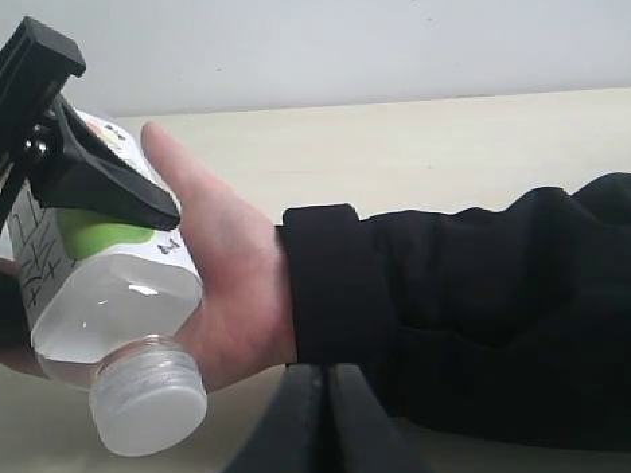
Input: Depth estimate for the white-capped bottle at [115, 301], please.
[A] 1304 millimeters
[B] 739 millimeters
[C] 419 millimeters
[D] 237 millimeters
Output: D
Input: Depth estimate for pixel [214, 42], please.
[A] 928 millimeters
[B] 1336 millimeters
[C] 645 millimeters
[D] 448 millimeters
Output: C
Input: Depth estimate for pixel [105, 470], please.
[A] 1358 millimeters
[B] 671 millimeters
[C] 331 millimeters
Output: C
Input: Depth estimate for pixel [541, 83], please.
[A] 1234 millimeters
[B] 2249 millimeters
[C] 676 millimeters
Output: C
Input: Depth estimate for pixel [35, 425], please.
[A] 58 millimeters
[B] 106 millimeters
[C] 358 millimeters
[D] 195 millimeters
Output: C
